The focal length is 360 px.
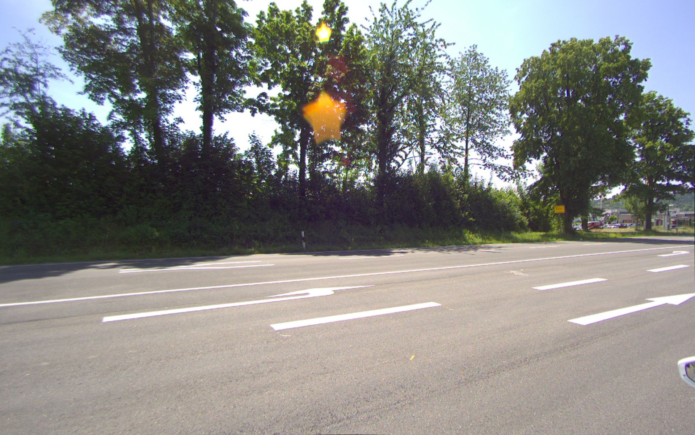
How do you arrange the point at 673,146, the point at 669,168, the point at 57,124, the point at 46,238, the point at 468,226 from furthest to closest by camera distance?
the point at 669,168, the point at 673,146, the point at 468,226, the point at 57,124, the point at 46,238

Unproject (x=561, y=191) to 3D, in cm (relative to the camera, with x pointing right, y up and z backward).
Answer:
(2018, 264, -3396)

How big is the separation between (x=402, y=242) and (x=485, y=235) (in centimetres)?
1189

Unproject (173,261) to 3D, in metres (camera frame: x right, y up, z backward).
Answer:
(-5.46, -1.22, -10.98)

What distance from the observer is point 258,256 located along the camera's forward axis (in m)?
12.8

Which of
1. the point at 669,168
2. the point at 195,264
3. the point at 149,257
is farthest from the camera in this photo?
the point at 669,168

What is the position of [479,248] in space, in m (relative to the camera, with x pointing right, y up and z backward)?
(6.18, -1.29, -16.97)

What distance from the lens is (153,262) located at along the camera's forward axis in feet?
34.5

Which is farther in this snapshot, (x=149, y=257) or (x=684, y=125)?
(x=684, y=125)

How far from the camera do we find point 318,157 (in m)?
22.9

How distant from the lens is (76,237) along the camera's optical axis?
568 inches

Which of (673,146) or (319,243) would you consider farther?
(673,146)

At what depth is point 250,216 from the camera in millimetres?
19406

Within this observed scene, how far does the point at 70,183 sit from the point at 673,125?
195ft

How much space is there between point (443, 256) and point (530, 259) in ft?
9.67

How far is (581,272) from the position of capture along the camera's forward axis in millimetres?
9887

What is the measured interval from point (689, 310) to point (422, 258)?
735 cm

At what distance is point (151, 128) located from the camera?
60.4 feet

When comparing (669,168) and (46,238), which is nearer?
(46,238)

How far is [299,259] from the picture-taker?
37.8ft

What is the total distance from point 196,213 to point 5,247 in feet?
23.4

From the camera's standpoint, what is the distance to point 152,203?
17126mm

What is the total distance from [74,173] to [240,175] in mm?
7621
